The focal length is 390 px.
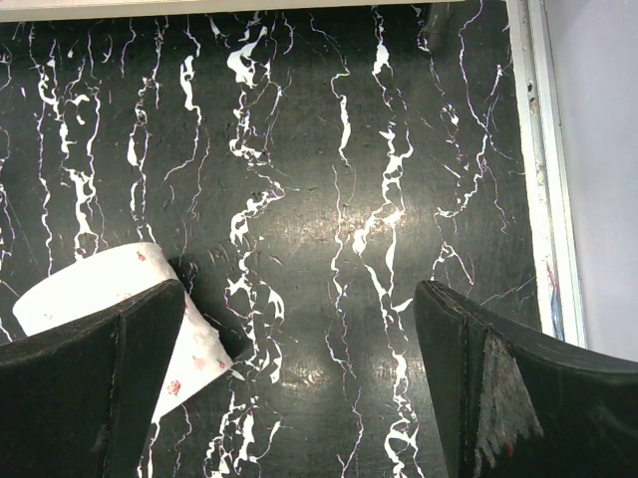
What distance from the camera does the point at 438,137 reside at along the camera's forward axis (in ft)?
1.09

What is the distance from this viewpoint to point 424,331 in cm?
13.6

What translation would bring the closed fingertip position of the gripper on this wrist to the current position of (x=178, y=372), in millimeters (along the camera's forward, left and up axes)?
(108, 85, -69)

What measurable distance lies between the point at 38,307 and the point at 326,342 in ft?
0.68

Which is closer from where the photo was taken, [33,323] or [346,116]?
[33,323]

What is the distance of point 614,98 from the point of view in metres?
0.29

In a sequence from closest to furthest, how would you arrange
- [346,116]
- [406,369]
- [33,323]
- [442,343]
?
[442,343] → [33,323] → [406,369] → [346,116]

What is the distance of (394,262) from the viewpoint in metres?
0.33

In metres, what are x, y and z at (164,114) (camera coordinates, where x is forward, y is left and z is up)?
(0.361, 0.143, 0.119)

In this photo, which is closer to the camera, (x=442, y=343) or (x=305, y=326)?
(x=442, y=343)

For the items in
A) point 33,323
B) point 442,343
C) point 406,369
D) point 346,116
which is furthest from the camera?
point 346,116

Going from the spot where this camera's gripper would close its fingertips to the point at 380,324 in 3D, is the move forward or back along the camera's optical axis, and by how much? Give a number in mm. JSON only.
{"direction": "forward", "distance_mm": 177}

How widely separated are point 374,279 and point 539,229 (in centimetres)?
14.3

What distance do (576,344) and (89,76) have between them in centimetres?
50.7

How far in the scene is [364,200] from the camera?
0.34 m

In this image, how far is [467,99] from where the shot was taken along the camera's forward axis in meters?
0.33

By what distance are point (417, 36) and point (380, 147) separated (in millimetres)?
105

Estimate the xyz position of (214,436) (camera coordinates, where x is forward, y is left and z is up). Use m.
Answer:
(0.335, 0.090, -0.167)

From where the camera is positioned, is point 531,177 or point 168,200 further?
point 168,200

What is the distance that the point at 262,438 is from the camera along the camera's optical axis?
1.083 feet

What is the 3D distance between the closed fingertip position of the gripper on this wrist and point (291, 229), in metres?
0.19

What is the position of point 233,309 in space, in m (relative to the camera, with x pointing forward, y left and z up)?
(0.341, 0.075, -0.058)

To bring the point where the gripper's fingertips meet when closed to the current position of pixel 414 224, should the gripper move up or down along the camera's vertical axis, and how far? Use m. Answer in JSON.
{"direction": "up", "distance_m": 0.032}

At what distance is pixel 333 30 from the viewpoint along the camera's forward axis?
0.35 metres

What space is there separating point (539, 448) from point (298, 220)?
0.28 m

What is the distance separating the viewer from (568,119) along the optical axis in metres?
0.34

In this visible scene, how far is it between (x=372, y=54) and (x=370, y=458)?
13.56 inches
